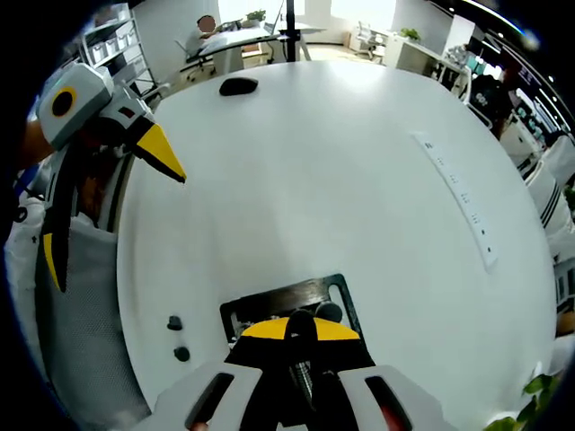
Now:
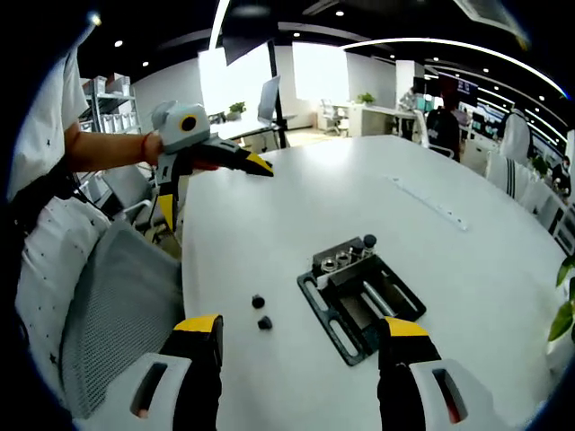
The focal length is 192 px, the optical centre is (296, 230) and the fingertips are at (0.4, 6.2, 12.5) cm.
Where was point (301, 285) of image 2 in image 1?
[223, 314]
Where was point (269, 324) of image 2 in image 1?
[186, 356]
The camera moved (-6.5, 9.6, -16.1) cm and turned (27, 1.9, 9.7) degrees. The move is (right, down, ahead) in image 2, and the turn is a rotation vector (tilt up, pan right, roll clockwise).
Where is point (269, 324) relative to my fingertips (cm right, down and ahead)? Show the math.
In image 1: (186, 356)
Lens distortion: too large to triangulate
Depth by eye ≈ 22.1 cm
Right of the camera ≈ -3.5 cm
Down from the camera ≈ 12.0 cm
Offset = (right, down, depth) - fingertips = (-3.5, 12.0, 22.1) - (0.4, 6.2, 12.5) = (-3.9, 5.8, 9.6) cm
Between the fingers? no
